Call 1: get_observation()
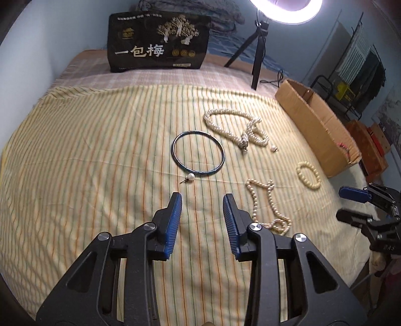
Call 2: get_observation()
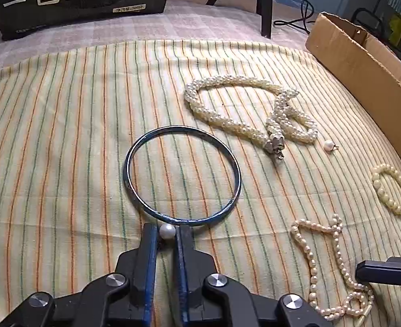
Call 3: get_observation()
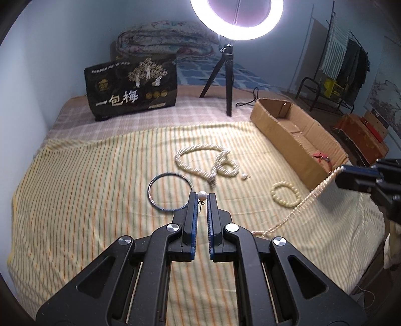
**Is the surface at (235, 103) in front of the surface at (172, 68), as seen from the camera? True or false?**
False

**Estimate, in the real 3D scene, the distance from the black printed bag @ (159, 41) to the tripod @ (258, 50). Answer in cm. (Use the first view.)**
24.9

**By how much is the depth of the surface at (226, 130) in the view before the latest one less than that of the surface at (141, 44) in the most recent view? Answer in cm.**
59.9

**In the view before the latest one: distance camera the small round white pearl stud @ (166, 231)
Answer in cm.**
11.8

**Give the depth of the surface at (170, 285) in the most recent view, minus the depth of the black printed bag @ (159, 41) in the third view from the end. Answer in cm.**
-12.7

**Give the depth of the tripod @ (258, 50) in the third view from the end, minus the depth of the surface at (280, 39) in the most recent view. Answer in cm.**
-97.7

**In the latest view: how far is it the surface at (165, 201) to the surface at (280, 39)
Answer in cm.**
211.8

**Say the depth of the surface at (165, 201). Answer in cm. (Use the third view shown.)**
21.6

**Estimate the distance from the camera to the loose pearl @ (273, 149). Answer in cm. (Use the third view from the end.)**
23.4

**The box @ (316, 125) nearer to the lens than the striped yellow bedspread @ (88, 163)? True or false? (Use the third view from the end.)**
False

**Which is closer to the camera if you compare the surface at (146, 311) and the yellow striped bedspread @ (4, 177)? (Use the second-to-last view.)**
surface at (146, 311)

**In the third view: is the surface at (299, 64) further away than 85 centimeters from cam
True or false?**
True

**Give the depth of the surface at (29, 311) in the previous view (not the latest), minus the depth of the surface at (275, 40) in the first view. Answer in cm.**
-119.2

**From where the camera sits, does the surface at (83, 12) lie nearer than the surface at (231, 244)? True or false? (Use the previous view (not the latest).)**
False

